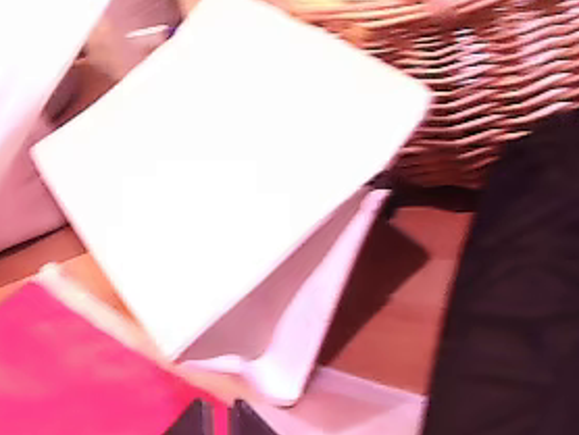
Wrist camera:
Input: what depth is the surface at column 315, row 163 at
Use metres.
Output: That's 0.39 metres.
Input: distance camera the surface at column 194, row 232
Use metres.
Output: Looks like 0.41 metres.
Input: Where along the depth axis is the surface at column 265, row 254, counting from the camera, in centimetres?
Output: Somewhere near 38 centimetres.
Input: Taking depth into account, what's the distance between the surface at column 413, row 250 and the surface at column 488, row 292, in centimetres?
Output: 12 centimetres or so.
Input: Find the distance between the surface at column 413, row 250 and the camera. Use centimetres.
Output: 47 centimetres, roughly.
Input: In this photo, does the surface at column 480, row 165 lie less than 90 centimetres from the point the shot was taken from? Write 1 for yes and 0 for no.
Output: 1
